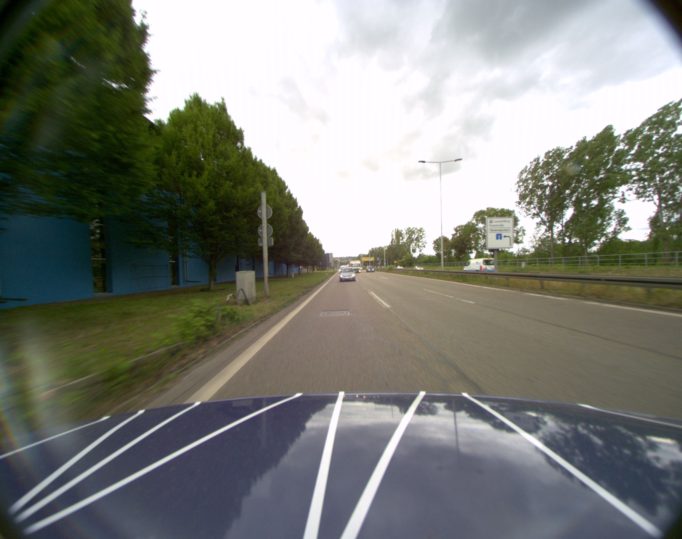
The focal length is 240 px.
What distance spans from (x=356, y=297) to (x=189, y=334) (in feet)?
31.8

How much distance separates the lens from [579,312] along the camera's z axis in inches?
301

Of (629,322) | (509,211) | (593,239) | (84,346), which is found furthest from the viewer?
(509,211)

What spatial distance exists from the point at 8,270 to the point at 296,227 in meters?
20.3

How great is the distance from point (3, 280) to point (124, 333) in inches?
423

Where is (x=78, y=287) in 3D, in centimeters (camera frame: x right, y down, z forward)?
(-1521, 87, 1377)

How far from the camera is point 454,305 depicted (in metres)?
9.58

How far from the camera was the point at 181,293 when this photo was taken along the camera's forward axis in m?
17.9

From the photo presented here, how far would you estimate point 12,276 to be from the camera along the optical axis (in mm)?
11054

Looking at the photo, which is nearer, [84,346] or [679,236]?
[84,346]

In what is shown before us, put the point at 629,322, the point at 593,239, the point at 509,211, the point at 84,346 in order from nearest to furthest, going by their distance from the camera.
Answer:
1. the point at 84,346
2. the point at 629,322
3. the point at 593,239
4. the point at 509,211

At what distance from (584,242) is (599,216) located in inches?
278

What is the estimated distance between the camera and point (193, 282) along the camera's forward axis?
23164 mm

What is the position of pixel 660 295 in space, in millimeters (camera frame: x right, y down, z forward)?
(9717, 707, 7321)

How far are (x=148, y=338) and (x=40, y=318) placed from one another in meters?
7.75

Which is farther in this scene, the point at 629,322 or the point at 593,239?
the point at 593,239

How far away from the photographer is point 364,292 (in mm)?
16307

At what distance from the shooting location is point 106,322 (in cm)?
796

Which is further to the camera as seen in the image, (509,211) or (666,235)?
(509,211)

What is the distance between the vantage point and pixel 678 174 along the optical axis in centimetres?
2090

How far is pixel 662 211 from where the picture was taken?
22918 mm

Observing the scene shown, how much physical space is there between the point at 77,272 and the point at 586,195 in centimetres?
4928

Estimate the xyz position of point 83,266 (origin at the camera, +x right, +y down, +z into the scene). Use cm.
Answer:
(-1523, -34, 1411)
